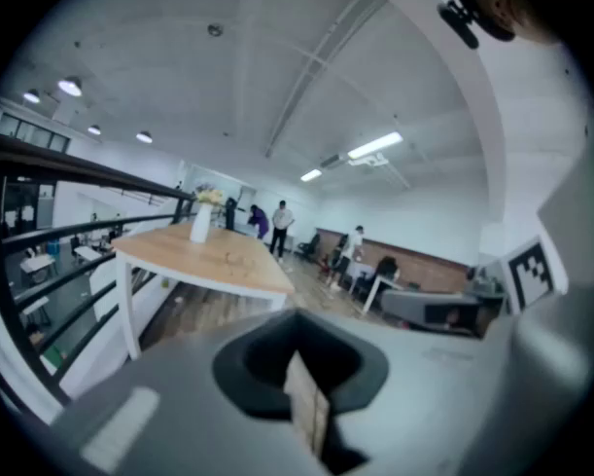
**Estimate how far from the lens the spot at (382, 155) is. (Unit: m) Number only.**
2.33

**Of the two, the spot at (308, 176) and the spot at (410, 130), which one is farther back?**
spot at (308, 176)

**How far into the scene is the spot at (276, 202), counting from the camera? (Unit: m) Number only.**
5.65

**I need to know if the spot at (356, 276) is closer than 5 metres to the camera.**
Yes

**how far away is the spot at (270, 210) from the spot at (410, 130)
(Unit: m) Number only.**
4.92

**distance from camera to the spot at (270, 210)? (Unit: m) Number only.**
5.62

